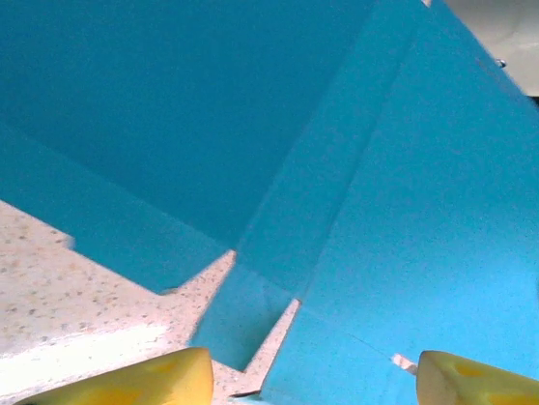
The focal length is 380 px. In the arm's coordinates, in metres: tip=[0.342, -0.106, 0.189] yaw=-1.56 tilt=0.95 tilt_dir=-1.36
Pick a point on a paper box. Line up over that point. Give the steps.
Paper box: at (406, 251)
Going straight down, the gripper lands at: (41, 236)
Gap right in the image ≈ 0.070 m
Gap up in the image ≈ 0.008 m (measured parallel to the ground, though from here the point appears below the landing spot)
Image right, in the arm's axes = (cos(yaw), sin(yaw)) = (cos(-1.56), sin(-1.56)) = (0.011, -1.000)
Image up, in the arm's axes = (-sin(yaw), cos(yaw)) = (1.000, 0.011)
Move = gap right × image right + gap up × image up = 0.070 × (0.011, -1.000) + 0.008 × (1.000, 0.011) = (0.009, -0.070) m
New position = tip + move = (0.342, -0.106) + (0.009, -0.070) = (0.351, -0.176) m
Length of the move = √(0.009² + (-0.070)²) = 0.071 m
Lined up before the move (within 0.02 m)? 0.071 ≥ 0.02, so no
